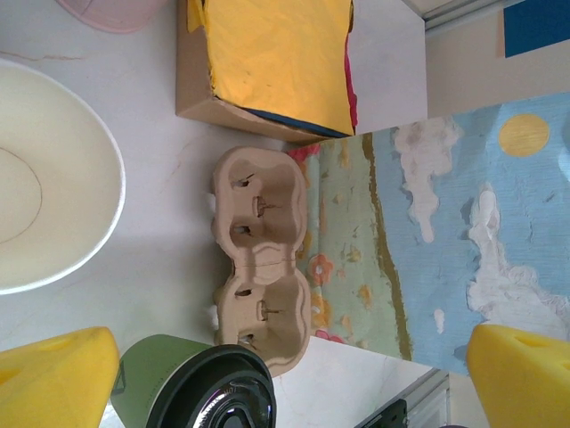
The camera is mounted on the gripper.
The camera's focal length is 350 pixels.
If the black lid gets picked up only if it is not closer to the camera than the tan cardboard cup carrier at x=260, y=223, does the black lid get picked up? no
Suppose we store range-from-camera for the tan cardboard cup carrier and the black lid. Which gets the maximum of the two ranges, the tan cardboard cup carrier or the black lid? the tan cardboard cup carrier
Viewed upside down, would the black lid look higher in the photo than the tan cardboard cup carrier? yes
